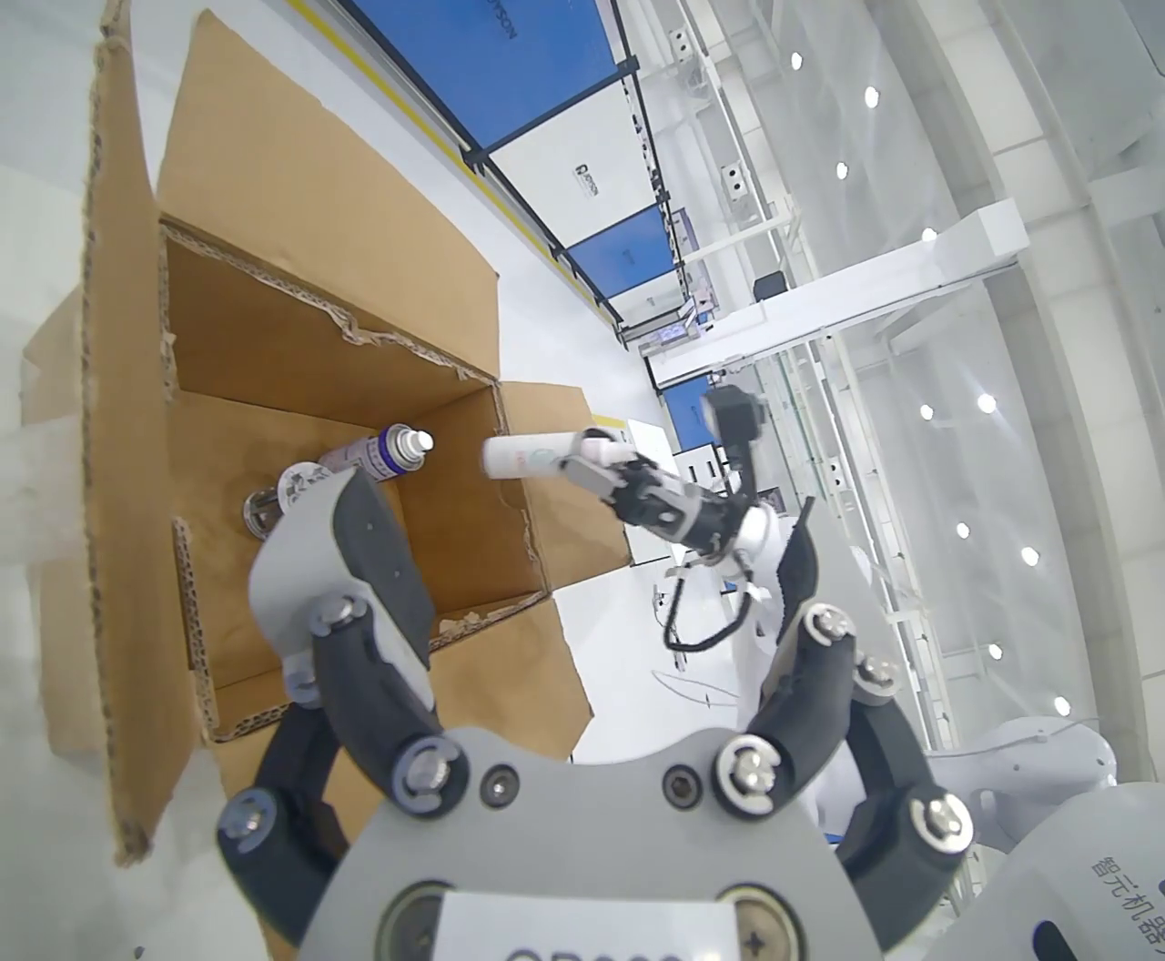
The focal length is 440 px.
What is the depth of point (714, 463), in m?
3.089
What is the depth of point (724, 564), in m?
0.386
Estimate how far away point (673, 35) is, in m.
4.504
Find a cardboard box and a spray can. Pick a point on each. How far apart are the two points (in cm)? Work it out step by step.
Cardboard box: pixel (288, 301), depth ~ 25.4 cm
Spray can: pixel (394, 451), depth ~ 37.3 cm
Offset across the image ~ 8.4 cm
Depth offset = 37.3 - 25.4 = 11.9 cm
Straight-line distance = sqrt(offset across the image**2 + depth offset**2) = sqrt(8.4**2 + 11.9**2) = 14.6 cm
